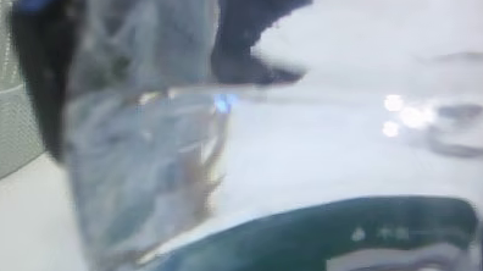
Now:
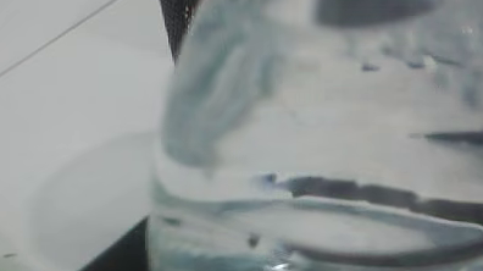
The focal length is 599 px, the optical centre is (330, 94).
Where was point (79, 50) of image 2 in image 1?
out of view
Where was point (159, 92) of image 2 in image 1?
out of view
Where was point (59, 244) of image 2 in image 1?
out of view
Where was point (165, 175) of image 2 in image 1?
out of view
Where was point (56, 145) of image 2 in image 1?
out of view
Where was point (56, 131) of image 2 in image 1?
out of view
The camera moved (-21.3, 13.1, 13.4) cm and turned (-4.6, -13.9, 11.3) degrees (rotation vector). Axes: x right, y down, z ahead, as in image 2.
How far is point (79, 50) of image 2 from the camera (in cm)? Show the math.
In image 1: out of view, so can't triangulate
Depth: about 36.0 cm
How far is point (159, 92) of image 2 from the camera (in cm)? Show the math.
In image 1: out of view, so can't triangulate
Depth: about 32.1 cm
